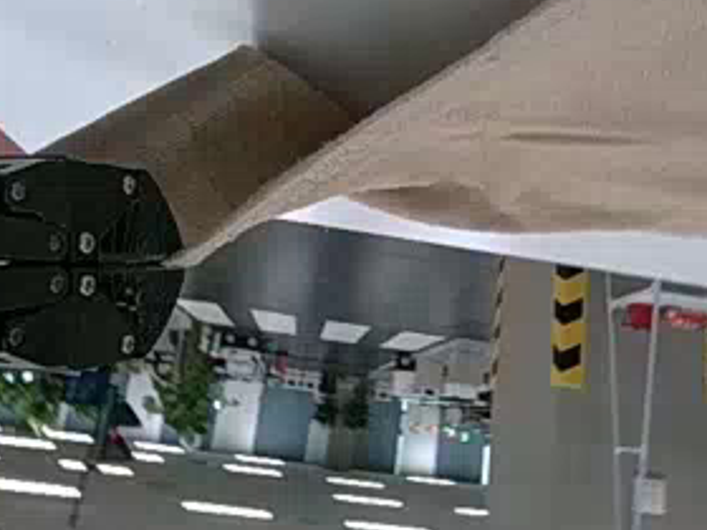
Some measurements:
distance from camera to the surface at (584, 114)? Tell me briefly.
30.7 cm from the camera.
Say how far the surface at (657, 160) is from the surface at (662, 508). Tell me briefly.
218.8 cm or so.
Which one is deeper in the image, the surface at (344, 76) or the surface at (564, 521)? Answer in a sentence.
That's the surface at (564, 521).
How much distance lies between the surface at (584, 114) and the surface at (344, 76), point to point? Tell me briefly.
Roughly 13.8 cm in a straight line.
If I'm looking through this camera, how far away is the surface at (657, 160)? Tell me briefly.
35.0 cm.
